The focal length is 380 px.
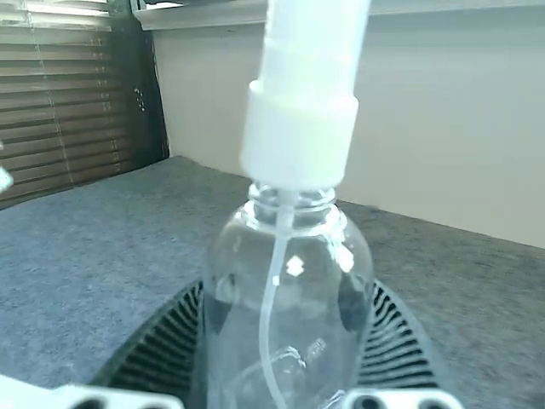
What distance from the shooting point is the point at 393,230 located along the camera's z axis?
47.1 centimetres

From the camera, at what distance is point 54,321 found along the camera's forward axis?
1.134 ft

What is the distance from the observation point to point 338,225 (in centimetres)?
9.6

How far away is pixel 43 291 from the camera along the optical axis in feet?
1.273

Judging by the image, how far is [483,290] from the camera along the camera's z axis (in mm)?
359

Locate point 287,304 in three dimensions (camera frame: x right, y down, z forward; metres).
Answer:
(0.001, 0.024, 0.092)

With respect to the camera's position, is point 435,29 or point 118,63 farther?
point 118,63

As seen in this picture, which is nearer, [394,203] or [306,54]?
[306,54]

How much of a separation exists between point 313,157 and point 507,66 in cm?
40.8

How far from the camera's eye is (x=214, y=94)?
0.666 m

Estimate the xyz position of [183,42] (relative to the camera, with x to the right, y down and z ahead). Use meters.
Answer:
(-0.174, -0.286, 0.676)

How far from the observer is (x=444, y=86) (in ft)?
1.433

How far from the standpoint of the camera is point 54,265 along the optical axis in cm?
43.5

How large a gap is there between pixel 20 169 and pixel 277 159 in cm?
73.7

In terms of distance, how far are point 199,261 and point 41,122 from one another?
0.449 m

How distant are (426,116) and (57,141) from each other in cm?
61.7

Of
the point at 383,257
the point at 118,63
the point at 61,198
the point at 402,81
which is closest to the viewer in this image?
the point at 383,257

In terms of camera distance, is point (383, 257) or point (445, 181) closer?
point (383, 257)

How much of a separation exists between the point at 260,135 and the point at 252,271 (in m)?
0.033

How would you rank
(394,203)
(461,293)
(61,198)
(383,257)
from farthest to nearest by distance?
(61,198) → (394,203) → (383,257) → (461,293)

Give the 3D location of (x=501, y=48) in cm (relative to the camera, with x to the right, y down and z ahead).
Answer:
(22.4, -16.0, 39.2)

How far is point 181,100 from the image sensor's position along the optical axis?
0.723m
